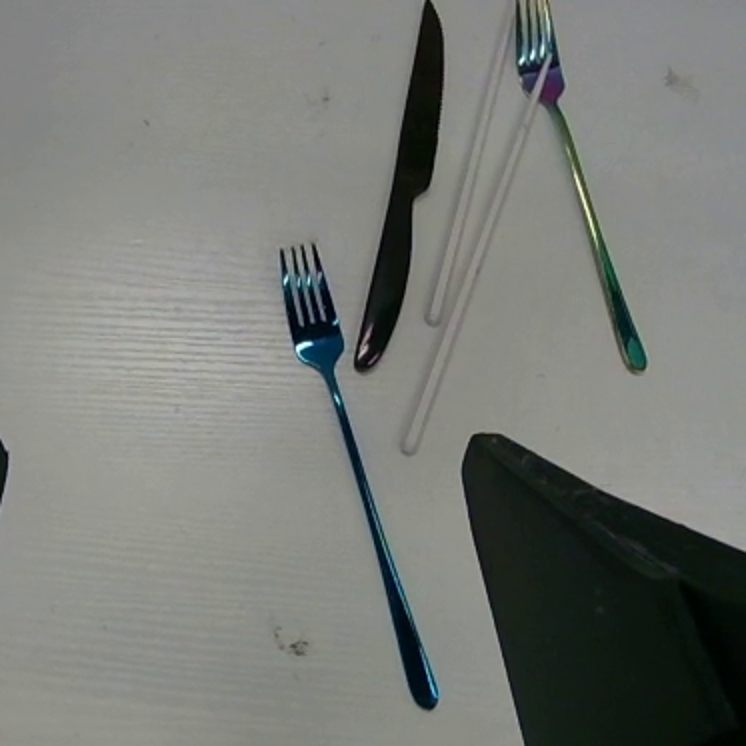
Which way, right or left in the image, would the slim green iridescent handle near column 627, row 337 be shoved if the blue fork near column 313, row 315 were pushed straight into it? right
Does the slim green iridescent handle near column 627, row 337 fall inside the left half of the frame? no
Reading the objects left to right like words in a sentence, does the blue fork near column 313, row 315 come before or after the white chopstick near column 437, row 367? before
A caption banner slides in from one edge of the photo. From which edge, bottom or top, must it come to cover the slim green iridescent handle near column 627, row 337 before the glossy dark knife near column 419, row 137? bottom
